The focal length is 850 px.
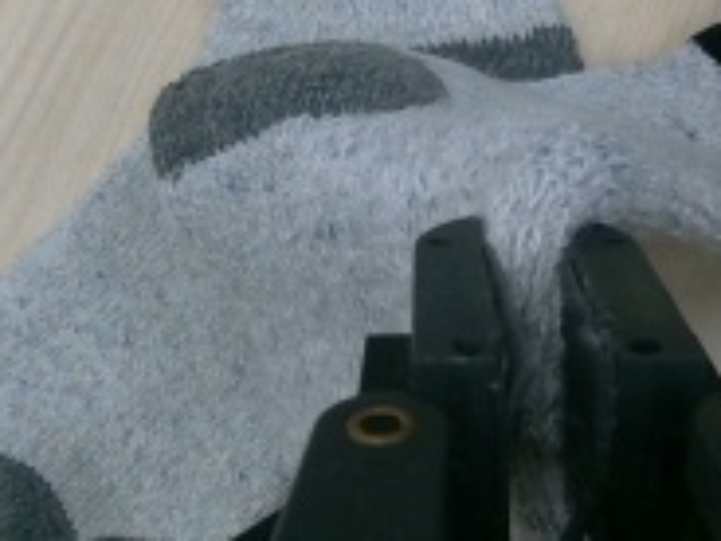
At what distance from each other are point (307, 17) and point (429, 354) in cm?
16.7

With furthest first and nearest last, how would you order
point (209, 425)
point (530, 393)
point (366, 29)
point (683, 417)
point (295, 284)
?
point (366, 29) > point (209, 425) > point (295, 284) > point (530, 393) > point (683, 417)

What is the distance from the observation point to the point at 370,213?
16.1cm

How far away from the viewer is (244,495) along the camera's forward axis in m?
0.196

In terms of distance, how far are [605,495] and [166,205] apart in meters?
0.142

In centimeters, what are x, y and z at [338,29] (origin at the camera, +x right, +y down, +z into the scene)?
(-0.5, -6.4, 22.5)

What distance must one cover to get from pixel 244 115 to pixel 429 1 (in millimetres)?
68

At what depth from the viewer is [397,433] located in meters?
0.072

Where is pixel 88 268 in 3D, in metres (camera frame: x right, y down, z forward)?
(-0.065, -0.001, 0.213)

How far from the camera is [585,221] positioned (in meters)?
0.114

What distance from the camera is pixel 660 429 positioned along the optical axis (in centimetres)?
7.5

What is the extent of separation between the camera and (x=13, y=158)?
231mm

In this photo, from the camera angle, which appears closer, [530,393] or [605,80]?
[530,393]

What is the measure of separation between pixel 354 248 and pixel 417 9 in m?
0.087

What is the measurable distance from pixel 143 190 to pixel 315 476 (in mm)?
149

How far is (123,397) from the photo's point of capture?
0.680 ft

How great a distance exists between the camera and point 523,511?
104 mm

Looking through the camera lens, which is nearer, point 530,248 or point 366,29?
point 530,248

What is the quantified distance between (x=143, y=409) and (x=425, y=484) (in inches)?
5.99

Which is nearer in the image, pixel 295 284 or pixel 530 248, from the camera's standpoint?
pixel 530 248

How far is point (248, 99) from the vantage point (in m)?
0.184

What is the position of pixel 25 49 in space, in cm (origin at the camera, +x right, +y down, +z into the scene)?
(-9.0, -6.0, 23.7)

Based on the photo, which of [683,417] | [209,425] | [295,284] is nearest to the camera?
[683,417]
